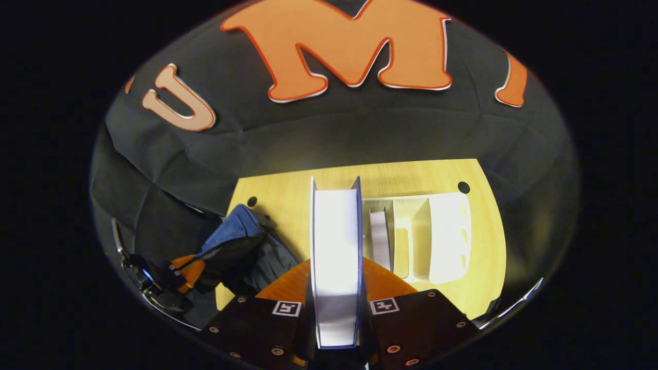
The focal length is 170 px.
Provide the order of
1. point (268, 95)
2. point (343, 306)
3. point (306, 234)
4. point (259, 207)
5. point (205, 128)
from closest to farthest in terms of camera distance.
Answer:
1. point (343, 306)
2. point (268, 95)
3. point (205, 128)
4. point (306, 234)
5. point (259, 207)

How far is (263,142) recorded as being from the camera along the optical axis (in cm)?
48.0

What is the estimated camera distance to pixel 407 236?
44.9 cm

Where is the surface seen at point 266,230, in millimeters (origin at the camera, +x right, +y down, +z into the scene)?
(-197, 145, 474)

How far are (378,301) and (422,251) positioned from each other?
373 mm

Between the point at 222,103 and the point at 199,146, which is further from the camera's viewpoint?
the point at 199,146

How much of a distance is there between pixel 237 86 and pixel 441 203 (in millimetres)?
560

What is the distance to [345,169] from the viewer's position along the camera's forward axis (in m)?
0.639

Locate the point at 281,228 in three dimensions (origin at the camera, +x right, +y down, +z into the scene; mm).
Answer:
(-173, 161, 564)

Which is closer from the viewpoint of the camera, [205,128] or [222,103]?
[222,103]

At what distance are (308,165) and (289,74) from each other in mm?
432

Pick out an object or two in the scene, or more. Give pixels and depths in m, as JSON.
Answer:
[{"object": "bag", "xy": [236, 242], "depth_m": 0.364}, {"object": "book", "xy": [335, 246], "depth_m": 0.116}, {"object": "shelf", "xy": [447, 236], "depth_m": 0.293}]

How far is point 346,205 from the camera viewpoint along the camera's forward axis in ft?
0.419

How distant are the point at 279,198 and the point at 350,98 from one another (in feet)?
1.603

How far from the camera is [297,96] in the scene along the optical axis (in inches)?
11.91

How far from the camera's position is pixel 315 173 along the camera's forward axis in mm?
664

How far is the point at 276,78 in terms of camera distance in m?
0.248

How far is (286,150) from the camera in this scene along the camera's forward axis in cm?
53.7
